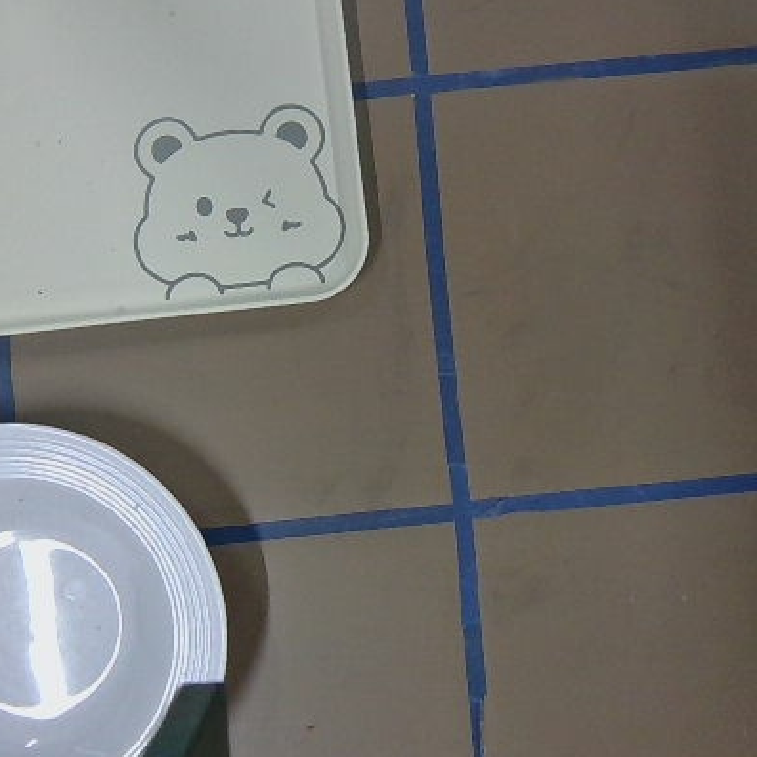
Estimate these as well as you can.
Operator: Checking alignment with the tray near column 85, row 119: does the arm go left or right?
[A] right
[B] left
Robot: B
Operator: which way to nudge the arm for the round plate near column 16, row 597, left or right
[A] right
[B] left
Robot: B
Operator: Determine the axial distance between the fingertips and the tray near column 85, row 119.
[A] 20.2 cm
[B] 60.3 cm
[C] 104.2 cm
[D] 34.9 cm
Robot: D
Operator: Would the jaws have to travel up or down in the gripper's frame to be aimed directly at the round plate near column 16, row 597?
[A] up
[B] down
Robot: B
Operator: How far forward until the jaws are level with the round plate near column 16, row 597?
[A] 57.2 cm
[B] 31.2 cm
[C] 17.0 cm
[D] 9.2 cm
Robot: B
